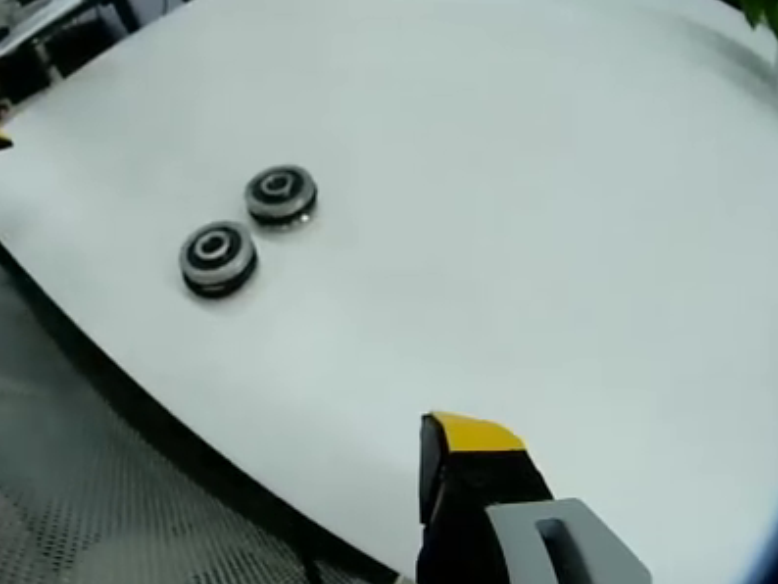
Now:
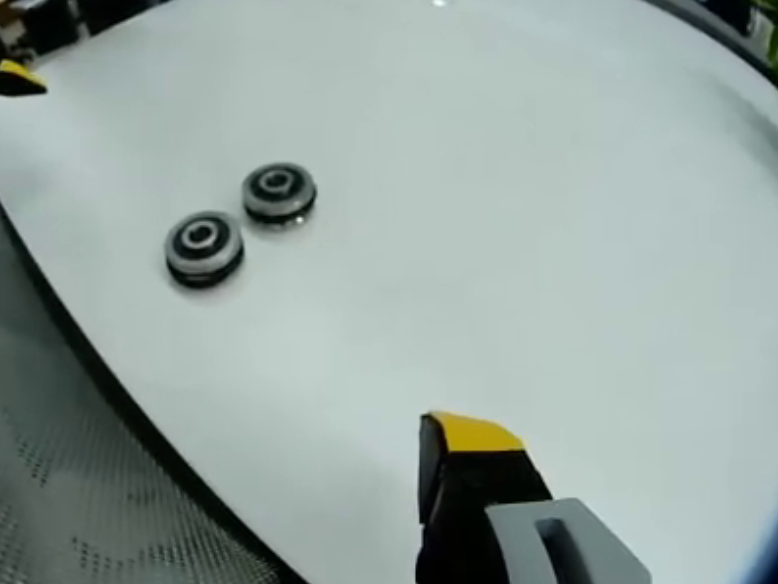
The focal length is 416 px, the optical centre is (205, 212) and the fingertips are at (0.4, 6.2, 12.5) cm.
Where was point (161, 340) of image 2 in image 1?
[187, 351]
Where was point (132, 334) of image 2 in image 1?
[158, 351]
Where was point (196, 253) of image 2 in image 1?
[211, 263]
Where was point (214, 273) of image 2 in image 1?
[230, 281]
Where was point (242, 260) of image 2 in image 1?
[256, 266]
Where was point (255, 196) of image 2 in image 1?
[259, 201]
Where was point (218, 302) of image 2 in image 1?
[237, 310]
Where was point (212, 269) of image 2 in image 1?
[228, 277]
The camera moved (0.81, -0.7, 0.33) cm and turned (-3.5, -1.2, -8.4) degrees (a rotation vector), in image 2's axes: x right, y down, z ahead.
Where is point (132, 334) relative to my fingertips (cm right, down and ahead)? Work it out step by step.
Match in image 1: (158, 351)
Lens distortion: small
With the camera's turn undone = (158, 351) rotated by (3.5, 1.2, 8.4) degrees = (150, 316)
Disparity in x = 150 - 132 = 18 px
Pixels from centre = 150 - 205 = -55 px
Depth = (focal length * move right - pixels from centre * move ahead) / disparity = (416 * 0.81 - (-55) * 0.33) / 18 = (336.96 - (-18.15)) / 18 = 355.11 / 18 = 19.7 cm
Right of the camera ~ -3.6 cm
Down from the camera ~ 6.0 cm
From the fingertips = (right, down, depth) - fingertips = (-3.6, 6.0, 19.7) - (0.4, 6.2, 12.5) = (-4.0, -0.2, 7.2) cm
Would closing now pinch that exact spot? no
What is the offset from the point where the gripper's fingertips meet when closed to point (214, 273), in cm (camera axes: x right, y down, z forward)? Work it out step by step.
Match in image 1: (230, 281)
Lens distortion: small
With the camera's turn undone = (230, 281) rotated by (3.5, 1.2, 8.4) degrees = (230, 259)
Disparity in x = 230 - 214 = 16 px
Pixels from centre = 230 - 205 = 25 px
Depth = (focal length * move right - pixels from centre * move ahead) / disparity = (416 * 0.81 - 25 * 0.33) / 16 = (336.96 - 8.25) / 16 = 328.71 / 16 = 20.5 cm
Right of the camera = (x - centre x) * depth / focal length = (214 - 205) * 20.5 / 416 = 0.4 cm
Down from the camera = (y - centre y) * depth / focal length = (273 - 212) * 20.5 / 416 = 3.0 cm
From the fingertips = (right, down, depth) - fingertips = (0.4, 3.0, 20.5) - (0.4, 6.2, 12.5) = (0.0, -3.2, 8.0) cm
Would closing now pinch that exact spot? no
